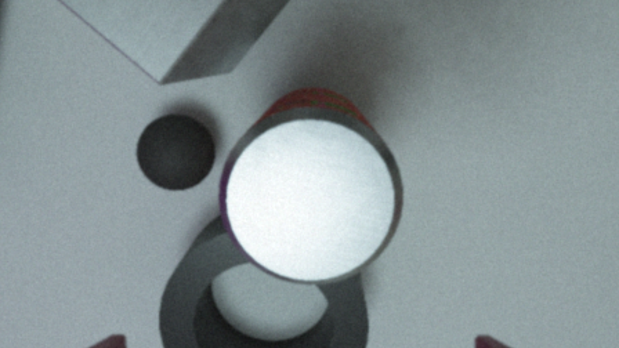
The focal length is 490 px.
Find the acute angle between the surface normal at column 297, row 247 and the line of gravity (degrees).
0
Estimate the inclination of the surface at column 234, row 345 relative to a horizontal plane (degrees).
90
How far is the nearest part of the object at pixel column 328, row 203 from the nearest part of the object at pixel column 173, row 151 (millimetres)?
21
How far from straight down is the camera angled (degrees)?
13
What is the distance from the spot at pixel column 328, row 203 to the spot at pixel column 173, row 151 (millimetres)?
111
